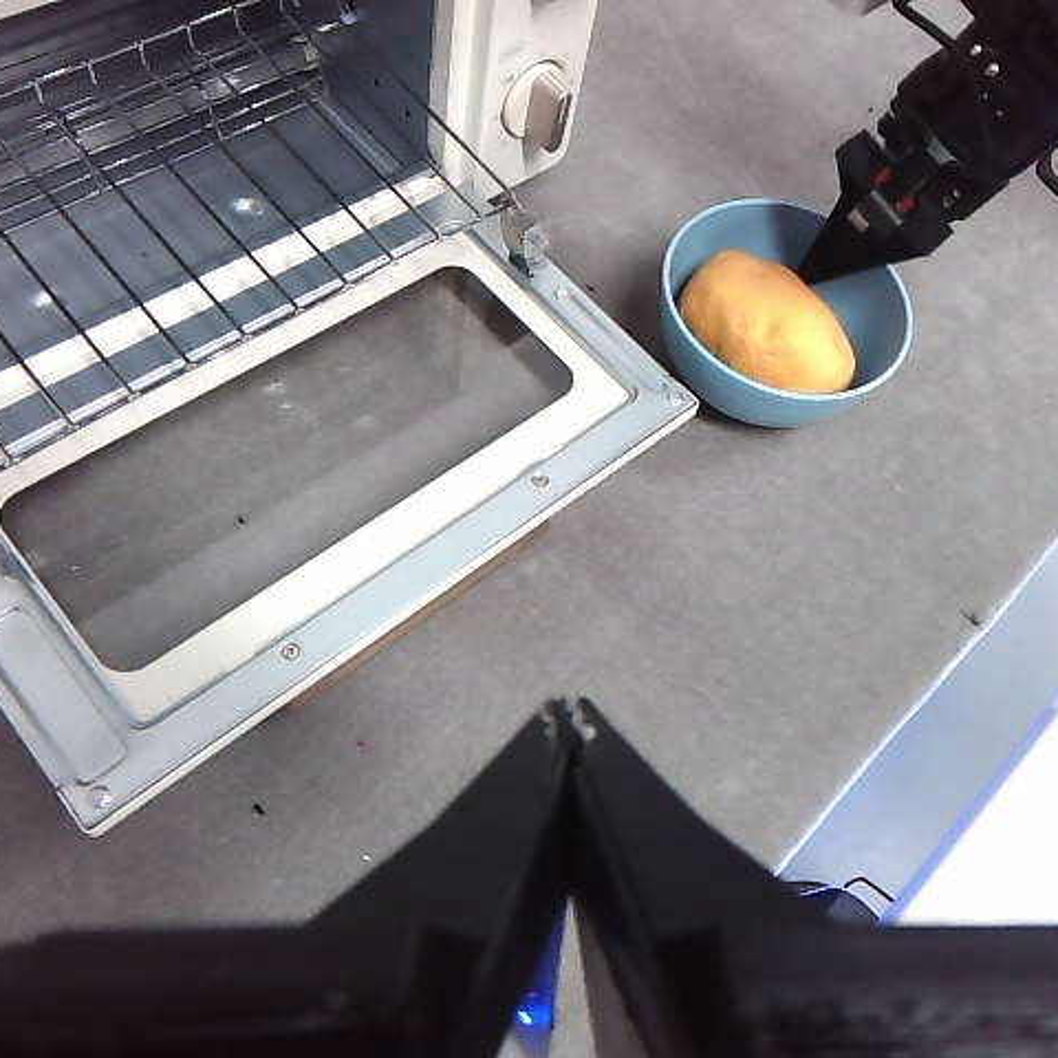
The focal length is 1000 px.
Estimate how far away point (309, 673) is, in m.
0.359
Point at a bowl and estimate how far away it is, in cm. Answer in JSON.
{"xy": [887, 355], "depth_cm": 46.6}
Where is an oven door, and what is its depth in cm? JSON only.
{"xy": [289, 514], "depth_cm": 43.7}
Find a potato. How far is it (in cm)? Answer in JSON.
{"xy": [770, 325], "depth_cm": 45.5}
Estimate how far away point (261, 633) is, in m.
0.366
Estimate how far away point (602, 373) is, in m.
0.451
